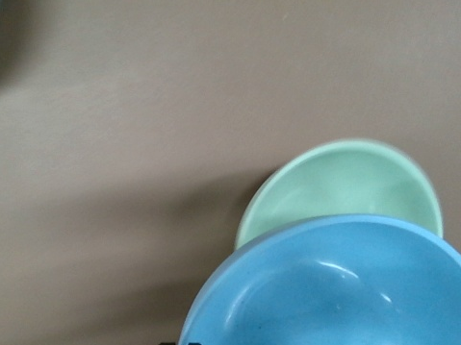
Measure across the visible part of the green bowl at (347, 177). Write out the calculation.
Real size: about 12.1 cm
Edges: (254, 195), (431, 185)
Size in the image = sqrt((431 - 254)^2 + (195 - 185)^2) = 177 px
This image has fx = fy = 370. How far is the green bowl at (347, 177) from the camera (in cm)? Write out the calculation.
Depth = focal length * real size / size in the image = 370 * 12.1 / 177 = 25.3 cm
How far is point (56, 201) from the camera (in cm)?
24.3
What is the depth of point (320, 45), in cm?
25.5
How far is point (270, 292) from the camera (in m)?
0.188
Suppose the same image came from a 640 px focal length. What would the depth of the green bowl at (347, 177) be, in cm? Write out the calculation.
Depth = focal length * real size / size in the image = 640 * 12.1 / 177 = 43.8 cm
